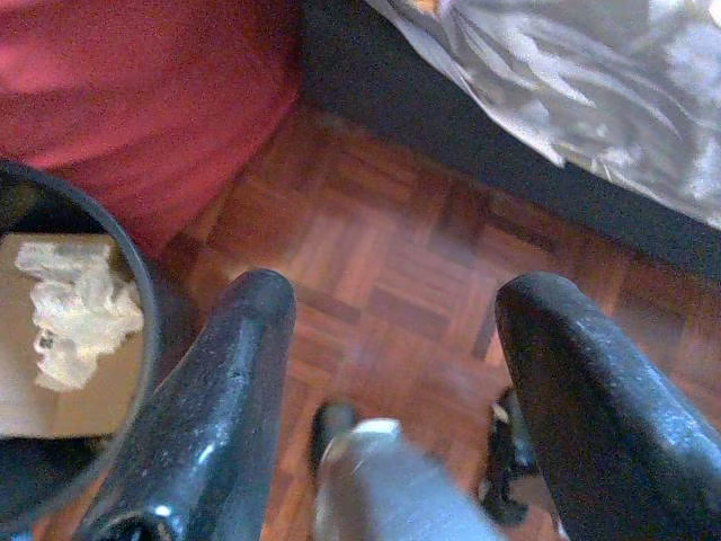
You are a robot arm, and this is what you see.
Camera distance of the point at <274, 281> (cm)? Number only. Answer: 9.5
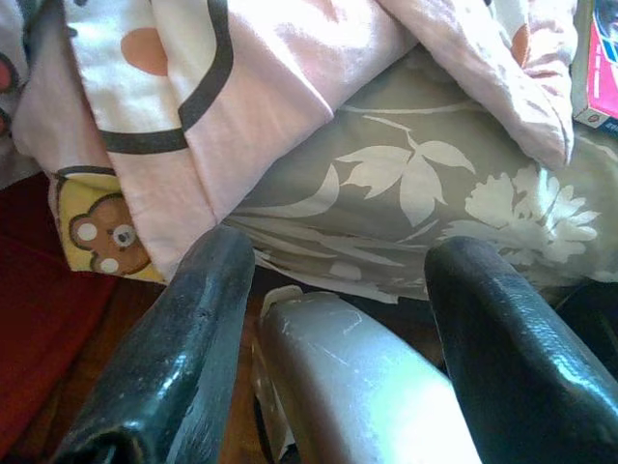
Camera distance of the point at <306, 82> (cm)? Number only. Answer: 20.5
